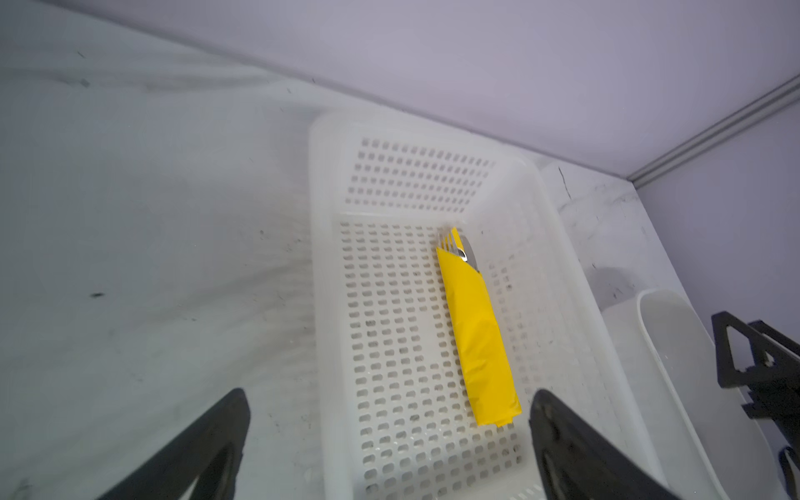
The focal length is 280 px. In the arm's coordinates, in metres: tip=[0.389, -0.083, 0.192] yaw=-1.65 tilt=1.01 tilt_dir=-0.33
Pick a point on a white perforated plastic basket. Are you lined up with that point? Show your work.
White perforated plastic basket: at (406, 178)
Going straight down, the gripper lands at: (338, 411)
Error right in the image: about 0.066 m
Error up in the image: about 0.209 m
Image right, in the arm's axes = (cos(yaw), sin(yaw)) = (cos(-1.65), sin(-1.65)) = (-0.079, -0.997)
Image up, in the arm's axes = (-sin(yaw), cos(yaw)) = (0.997, -0.079)
Move = error right * image right + error up * image up = 0.066 * (-0.079, -0.997) + 0.209 * (0.997, -0.079) = (0.203, -0.082) m
Target = tip + move = (0.389, -0.083) + (0.203, -0.082) = (0.592, -0.165) m
Length of the move = sqrt(0.203^2 + (-0.082)^2) = 0.219 m
Lined up (within 0.02 m)? 0.219 >= 0.02, so no
